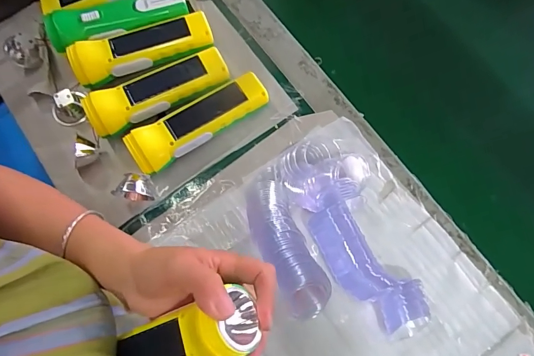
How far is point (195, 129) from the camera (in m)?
0.409
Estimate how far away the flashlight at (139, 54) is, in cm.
45.6
